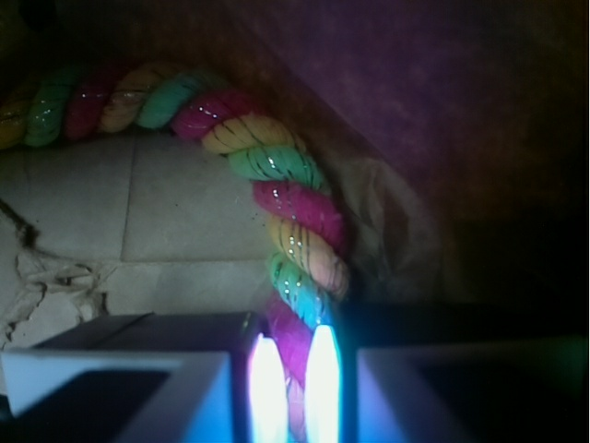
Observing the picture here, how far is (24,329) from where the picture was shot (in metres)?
0.075

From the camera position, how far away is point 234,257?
0.258 feet

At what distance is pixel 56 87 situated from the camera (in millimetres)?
73

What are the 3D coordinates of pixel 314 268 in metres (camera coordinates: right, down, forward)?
(0.008, 0.010, 0.070)

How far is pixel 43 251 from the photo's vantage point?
0.262 feet

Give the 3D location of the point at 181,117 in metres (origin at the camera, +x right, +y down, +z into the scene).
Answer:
(-0.025, -0.027, 0.075)

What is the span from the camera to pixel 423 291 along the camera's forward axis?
3.01 inches

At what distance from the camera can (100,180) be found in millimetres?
85

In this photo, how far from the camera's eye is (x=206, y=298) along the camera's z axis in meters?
0.076

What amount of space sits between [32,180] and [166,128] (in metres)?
0.043

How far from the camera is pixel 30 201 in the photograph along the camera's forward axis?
0.273ft

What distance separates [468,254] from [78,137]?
11.1 cm

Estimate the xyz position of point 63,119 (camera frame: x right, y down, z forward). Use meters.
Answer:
(-0.057, -0.028, 0.076)

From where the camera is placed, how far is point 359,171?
0.082m

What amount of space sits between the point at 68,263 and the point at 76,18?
0.076m

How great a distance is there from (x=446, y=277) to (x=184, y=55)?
0.305 ft

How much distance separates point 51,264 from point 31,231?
12 millimetres

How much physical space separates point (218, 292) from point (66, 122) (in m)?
0.060
